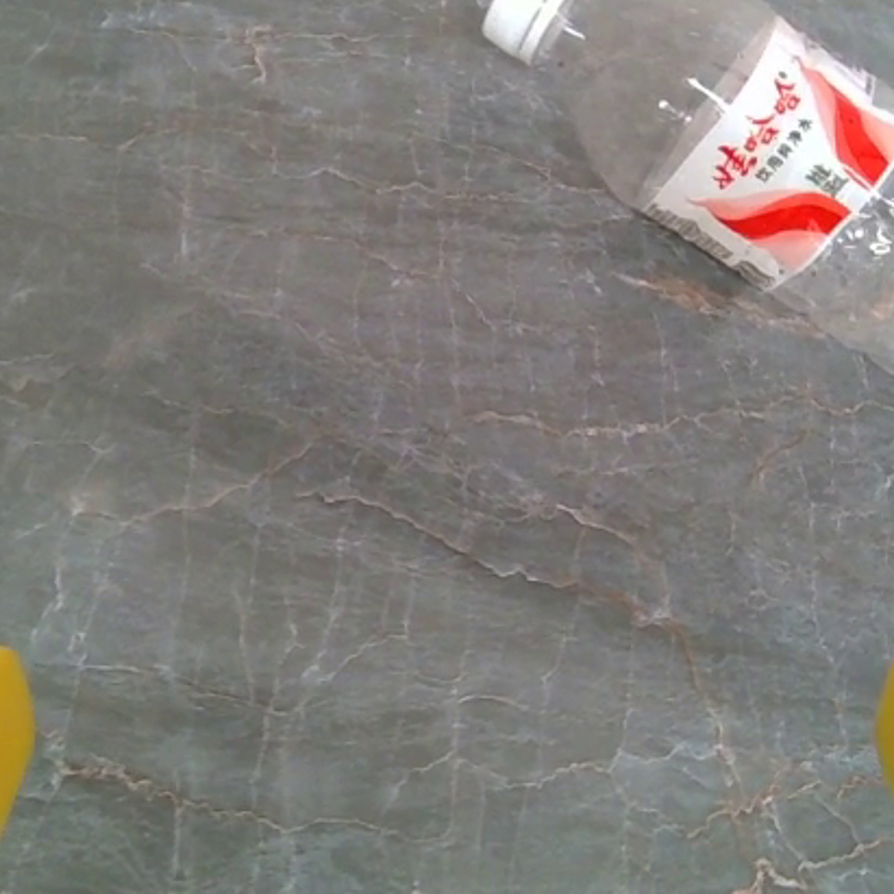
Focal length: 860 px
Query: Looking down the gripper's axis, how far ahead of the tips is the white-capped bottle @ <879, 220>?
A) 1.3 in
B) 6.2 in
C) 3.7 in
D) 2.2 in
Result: B
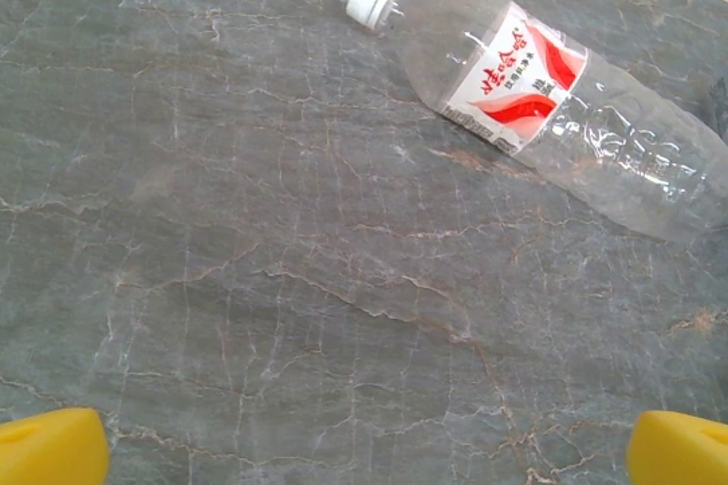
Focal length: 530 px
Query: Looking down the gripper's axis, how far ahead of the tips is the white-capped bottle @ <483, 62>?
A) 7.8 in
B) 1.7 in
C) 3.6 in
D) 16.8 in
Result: A
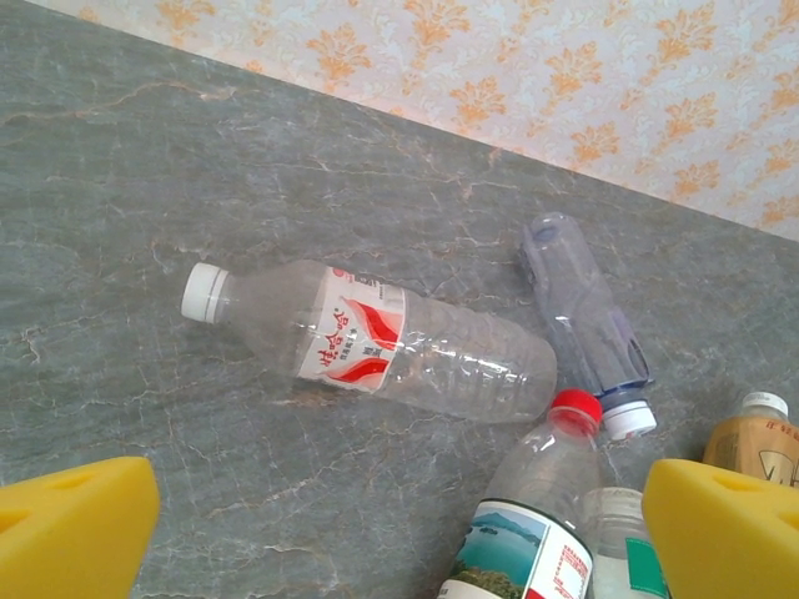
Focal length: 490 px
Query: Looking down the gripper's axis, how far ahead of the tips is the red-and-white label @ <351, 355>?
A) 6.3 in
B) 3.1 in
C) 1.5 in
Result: A
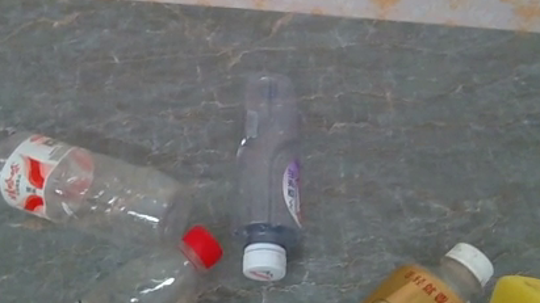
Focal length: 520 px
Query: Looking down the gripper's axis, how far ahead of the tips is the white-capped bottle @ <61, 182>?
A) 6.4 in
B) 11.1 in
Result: B
